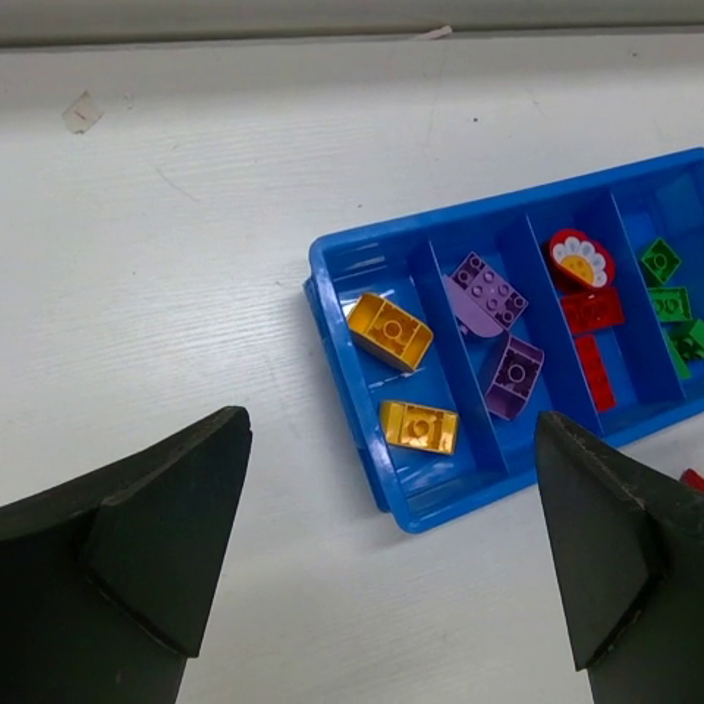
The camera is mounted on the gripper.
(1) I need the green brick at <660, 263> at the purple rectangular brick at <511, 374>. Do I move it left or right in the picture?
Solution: left
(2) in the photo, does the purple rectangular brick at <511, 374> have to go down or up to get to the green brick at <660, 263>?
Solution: up
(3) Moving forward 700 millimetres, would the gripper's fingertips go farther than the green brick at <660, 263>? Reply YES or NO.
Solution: YES
